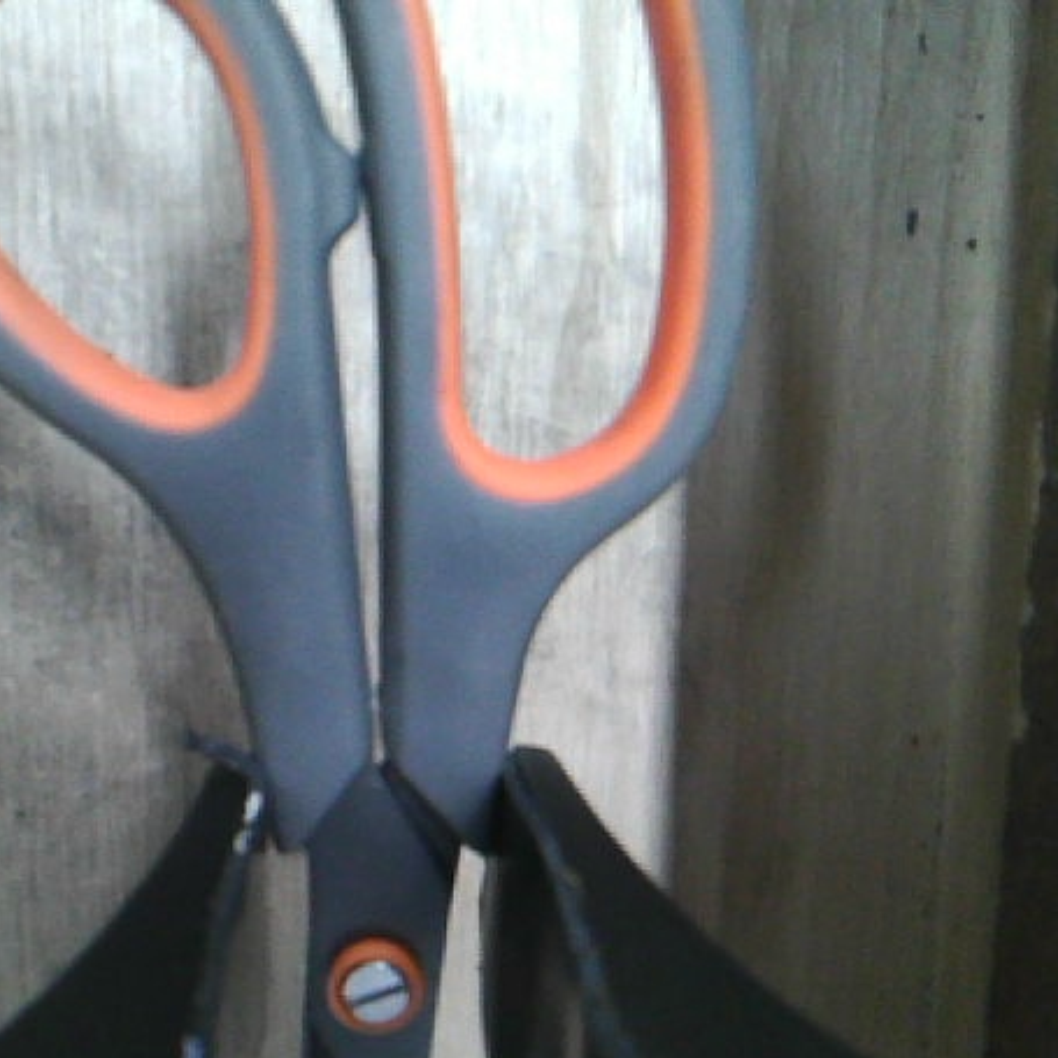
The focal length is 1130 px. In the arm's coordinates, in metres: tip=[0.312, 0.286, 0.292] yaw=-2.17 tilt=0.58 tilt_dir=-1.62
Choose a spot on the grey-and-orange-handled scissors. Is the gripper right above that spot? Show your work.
Grey-and-orange-handled scissors: pixel (238, 459)
Where the gripper would land: (369, 843)
Gap right in the picture ≈ -0.015 m
Gap up in the picture ≈ 0.039 m
Picture right, in the arm's axes = (cos(yaw), sin(yaw)) = (cos(-2.17), sin(-2.17)) = (-0.564, -0.826)
Picture up, in the arm's axes = (-sin(yaw), cos(yaw)) = (0.826, -0.564)
Move = gap right × picture right + gap up × picture up = -0.015 × (-0.564, -0.826) + 0.039 × (0.826, -0.564) = (0.041, -0.010) m
New position = tip + move = (0.312, 0.286) + (0.041, -0.010) = (0.353, 0.276) m
Length of the move = √(0.041² + (-0.010)²) = 0.042 m
Lined up (within 0.02 m)? 0.042 ≥ 0.02, so no
